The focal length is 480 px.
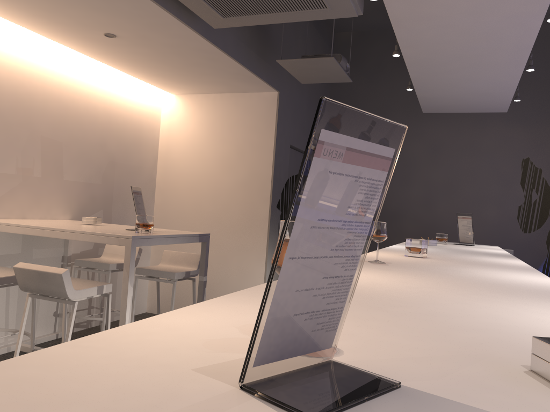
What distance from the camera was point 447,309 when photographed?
1171mm

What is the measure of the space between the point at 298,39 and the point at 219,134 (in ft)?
4.80

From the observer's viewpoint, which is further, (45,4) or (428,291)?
(45,4)

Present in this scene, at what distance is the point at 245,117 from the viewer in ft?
17.3

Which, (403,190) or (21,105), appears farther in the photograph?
(403,190)

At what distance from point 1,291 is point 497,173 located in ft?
18.7

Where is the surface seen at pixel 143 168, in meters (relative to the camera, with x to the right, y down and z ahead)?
(-1.51, -0.43, 5.44)

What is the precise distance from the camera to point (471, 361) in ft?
2.41

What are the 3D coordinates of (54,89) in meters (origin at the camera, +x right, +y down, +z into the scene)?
(-1.95, -1.03, 4.21)

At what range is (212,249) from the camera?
537 centimetres

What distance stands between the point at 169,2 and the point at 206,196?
255 cm

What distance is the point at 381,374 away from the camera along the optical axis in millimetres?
645

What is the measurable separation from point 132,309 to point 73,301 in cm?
114

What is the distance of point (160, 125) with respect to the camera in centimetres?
569

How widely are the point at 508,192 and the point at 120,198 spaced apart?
475 cm

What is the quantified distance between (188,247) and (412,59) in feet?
10.3

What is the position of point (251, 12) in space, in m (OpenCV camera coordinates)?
(-0.17, -1.37, 3.38)

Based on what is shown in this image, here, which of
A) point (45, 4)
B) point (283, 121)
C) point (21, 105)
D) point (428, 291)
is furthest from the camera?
point (283, 121)

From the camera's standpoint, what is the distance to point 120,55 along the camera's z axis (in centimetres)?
426

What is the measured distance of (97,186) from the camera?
4.78 metres

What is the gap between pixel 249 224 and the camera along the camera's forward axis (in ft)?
17.1

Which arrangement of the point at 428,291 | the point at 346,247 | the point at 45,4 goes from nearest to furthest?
the point at 346,247
the point at 428,291
the point at 45,4

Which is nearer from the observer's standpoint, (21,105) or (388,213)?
(21,105)
